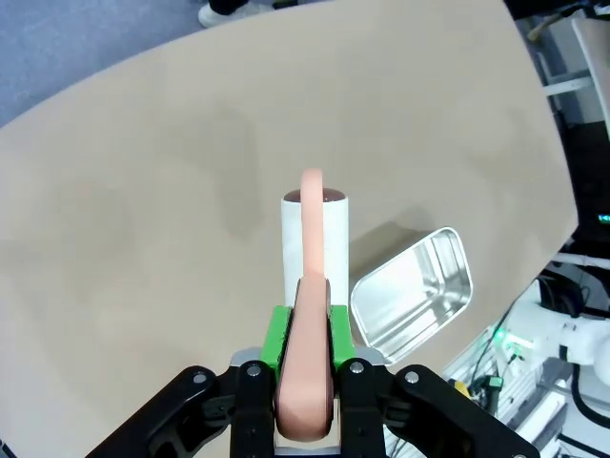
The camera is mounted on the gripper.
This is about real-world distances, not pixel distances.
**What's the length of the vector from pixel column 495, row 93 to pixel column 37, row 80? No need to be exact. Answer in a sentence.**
It's about 142 centimetres.

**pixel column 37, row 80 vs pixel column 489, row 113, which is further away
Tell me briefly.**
Pixel column 37, row 80.

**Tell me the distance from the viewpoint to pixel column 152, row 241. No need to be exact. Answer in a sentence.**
It's about 35 centimetres away.

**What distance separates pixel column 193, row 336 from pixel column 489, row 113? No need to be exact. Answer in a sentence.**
It comes to 59 centimetres.

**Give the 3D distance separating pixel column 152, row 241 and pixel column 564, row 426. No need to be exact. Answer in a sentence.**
I get 153 centimetres.

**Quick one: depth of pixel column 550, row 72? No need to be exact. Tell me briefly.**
Around 199 centimetres.

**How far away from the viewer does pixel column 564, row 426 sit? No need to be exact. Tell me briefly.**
Around 93 centimetres.

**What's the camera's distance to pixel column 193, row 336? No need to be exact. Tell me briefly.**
37 centimetres from the camera.

